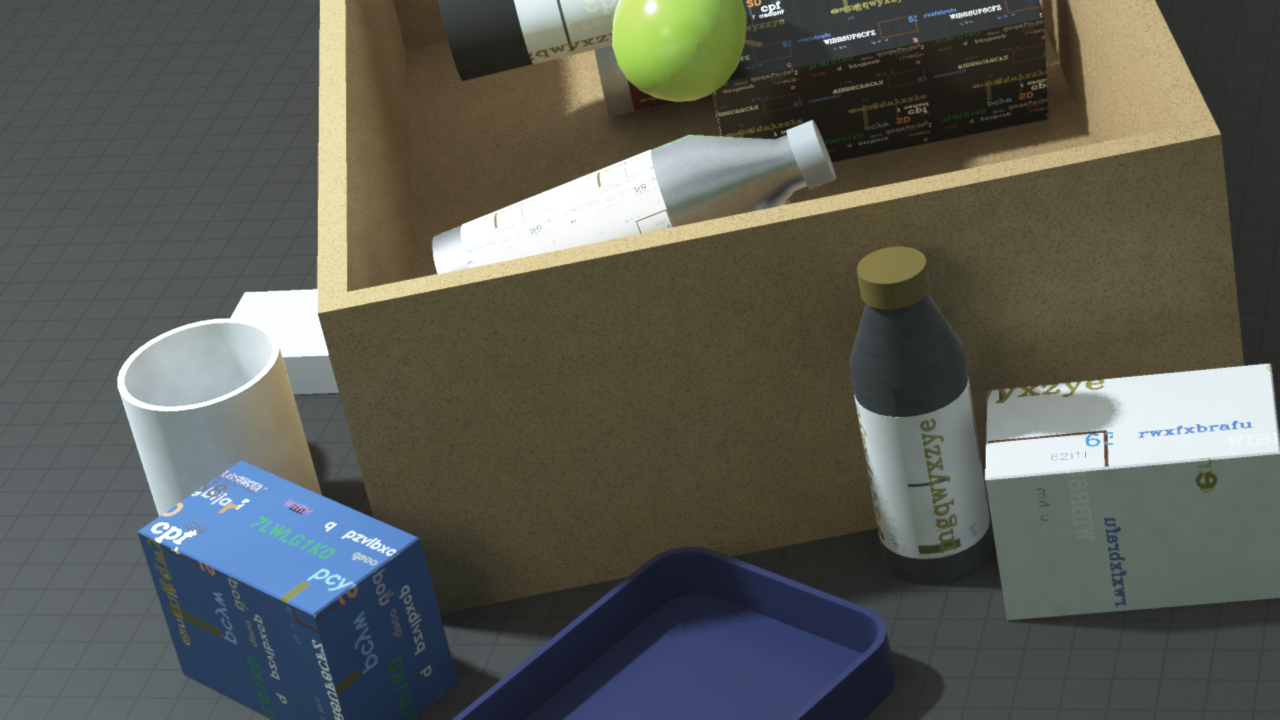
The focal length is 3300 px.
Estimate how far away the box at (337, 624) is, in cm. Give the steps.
Actual size: about 15.5 cm
Edges: (139, 538), (456, 676)
Size in the image = sqrt((456 - 139)^2 + (676 - 538)^2) = 346 px
Distance from the camera = focal length * actual size / size in the image = 3300 * 15.5 / 346 = 147.8 cm
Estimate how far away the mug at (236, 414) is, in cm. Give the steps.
Actual size: about 7.7 cm
Edges: (136, 443), (294, 398)
Size in the image = sqrt((294 - 136)^2 + (443 - 398)^2) = 164 px
Distance from the camera = focal length * actual size / size in the image = 3300 * 7.7 / 164 = 154.9 cm
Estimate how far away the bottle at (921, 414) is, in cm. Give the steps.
Actual size: about 5.0 cm
Edges: (860, 425), (972, 406)
Size in the image = sqrt((972 - 860)^2 + (425 - 406)^2) = 114 px
Distance from the camera = focal length * actual size / size in the image = 3300 * 5.0 / 114 = 144.7 cm
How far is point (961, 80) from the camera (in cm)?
176.9
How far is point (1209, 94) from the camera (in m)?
1.805
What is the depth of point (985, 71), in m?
1.765
